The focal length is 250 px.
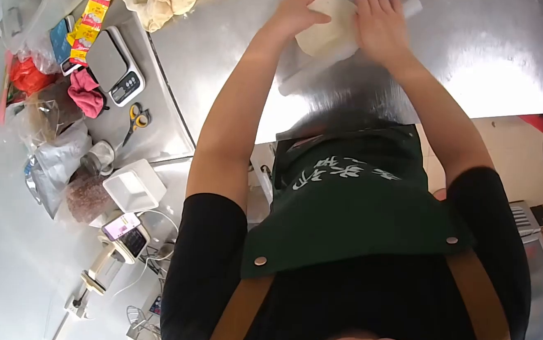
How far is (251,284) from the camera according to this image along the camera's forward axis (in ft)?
0.713

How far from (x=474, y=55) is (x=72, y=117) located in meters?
1.110

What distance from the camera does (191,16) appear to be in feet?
1.430

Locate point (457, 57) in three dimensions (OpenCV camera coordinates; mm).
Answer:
(355, -215, 351)

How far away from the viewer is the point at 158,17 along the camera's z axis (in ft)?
1.334

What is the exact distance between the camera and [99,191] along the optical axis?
2.383 feet

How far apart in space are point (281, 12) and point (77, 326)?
1.266m

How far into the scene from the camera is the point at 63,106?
596mm

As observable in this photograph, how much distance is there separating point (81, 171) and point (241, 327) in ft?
2.724

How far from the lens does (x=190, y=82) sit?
53.0 centimetres

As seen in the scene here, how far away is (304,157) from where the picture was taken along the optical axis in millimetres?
487

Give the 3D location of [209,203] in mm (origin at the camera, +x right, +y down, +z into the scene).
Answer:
(-72, 39, 285)

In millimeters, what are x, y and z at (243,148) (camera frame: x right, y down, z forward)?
(-38, -29, 336)

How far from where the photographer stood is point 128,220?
33.11 inches

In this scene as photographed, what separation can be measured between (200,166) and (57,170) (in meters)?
0.686

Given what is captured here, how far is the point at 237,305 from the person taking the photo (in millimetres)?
206
